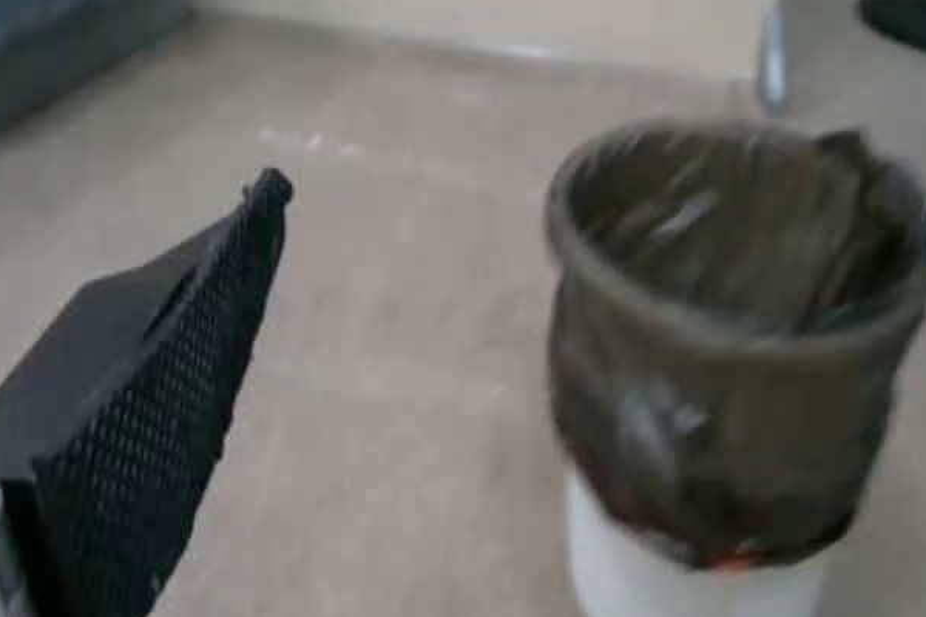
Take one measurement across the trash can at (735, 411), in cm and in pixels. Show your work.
Real size ≈ 20.6 cm
Endpoints: (553, 411), (888, 411)
Apparent size = 888 − 553 = 335 px
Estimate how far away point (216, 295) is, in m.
0.097
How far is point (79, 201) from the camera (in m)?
0.981
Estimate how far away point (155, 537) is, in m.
0.087
